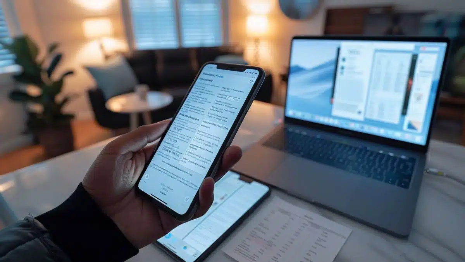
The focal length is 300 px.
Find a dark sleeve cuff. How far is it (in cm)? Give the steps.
Location: (86, 231)
Edge pixels: (52, 209), (130, 257)
Size in pixels = √((130 - 52)² + (257 - 209)²) = 92 px
Real size ≈ 8.4 cm
Depth = focal length × real size / size in pixels = 300 × 8.4 / 92 = 27.4 cm
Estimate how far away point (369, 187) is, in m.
0.351
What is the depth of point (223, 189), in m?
0.353
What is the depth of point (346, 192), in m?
0.346
